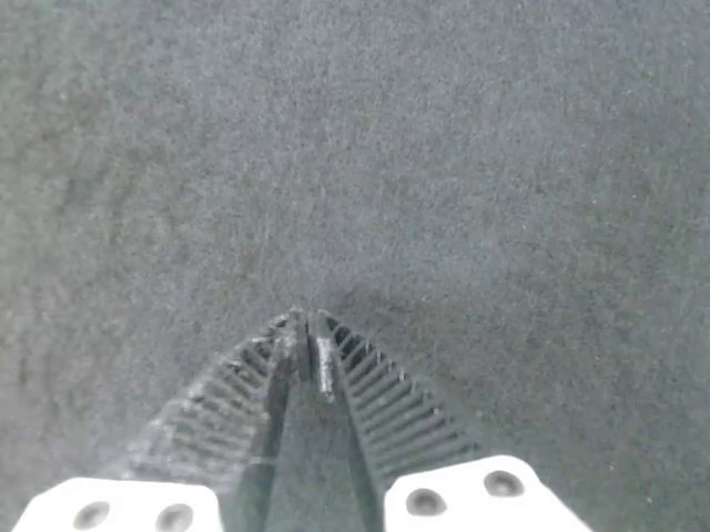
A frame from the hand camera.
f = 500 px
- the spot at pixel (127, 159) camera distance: 5.1 inches.
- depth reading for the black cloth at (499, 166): 5.4 inches.
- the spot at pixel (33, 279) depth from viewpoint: 5.1 inches.
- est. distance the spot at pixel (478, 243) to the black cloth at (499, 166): 0.8 inches.
